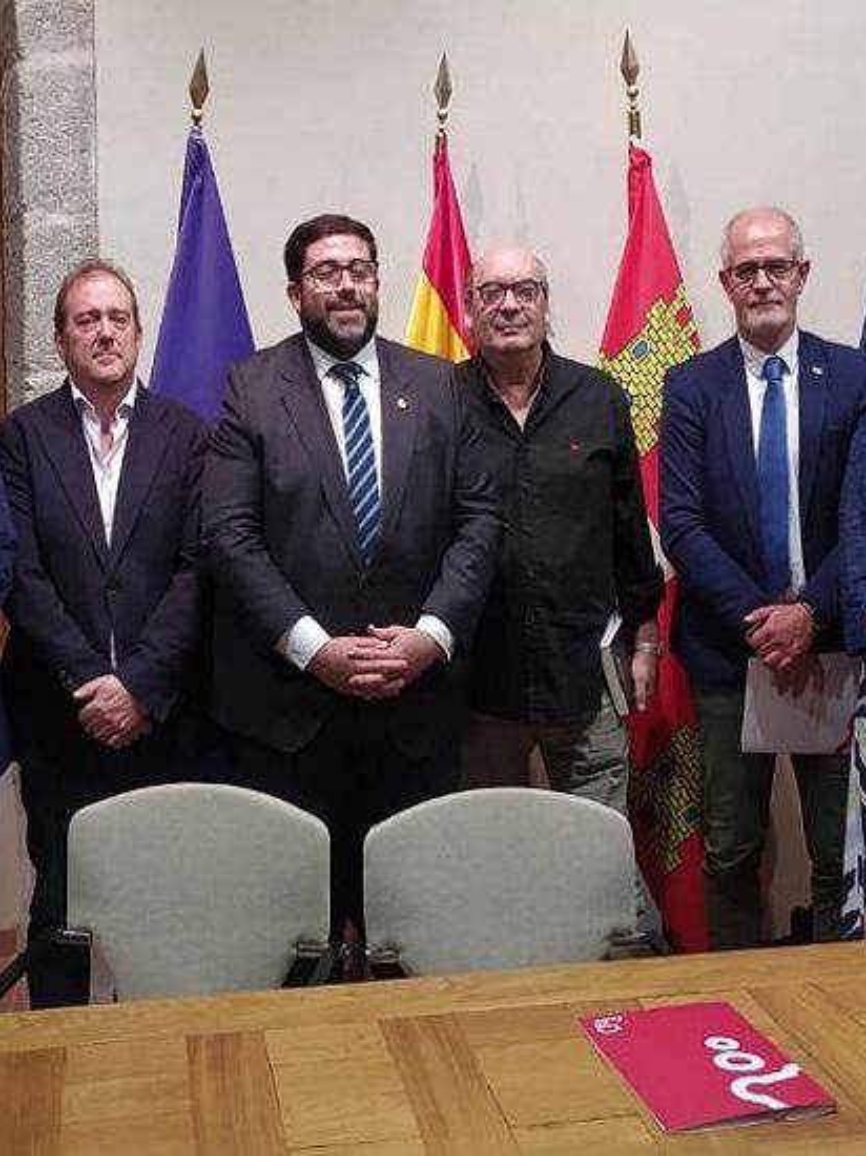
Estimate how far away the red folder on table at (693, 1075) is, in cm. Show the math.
Edge pixels: (581, 1021), (834, 1108)
Physical size ≈ 26.8 cm
Size in the image = √((834 − 581)² + (1108 − 1021)²) = 268 px
Focal length ≈ 1690 px
Distance = focal length × physical size / size in the image = 1690 × 26.8 / 268 = 169.0 cm
